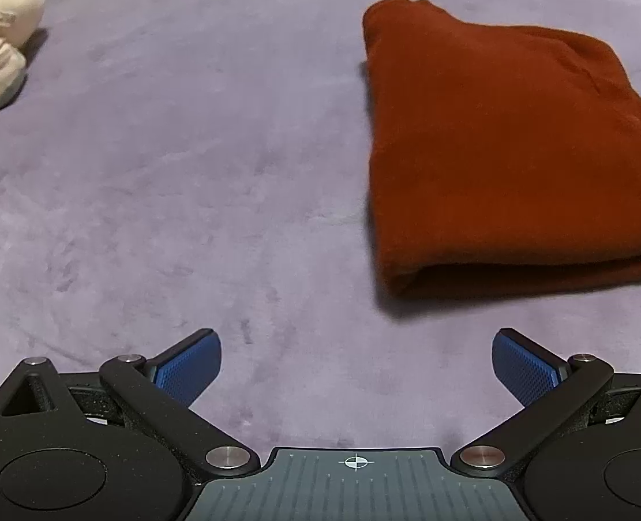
rust-red garment in frame: true
the purple bed sheet seen at (192, 169) to the spot at pixel (321, 212) dist: 118 mm
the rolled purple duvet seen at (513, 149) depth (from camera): not visible
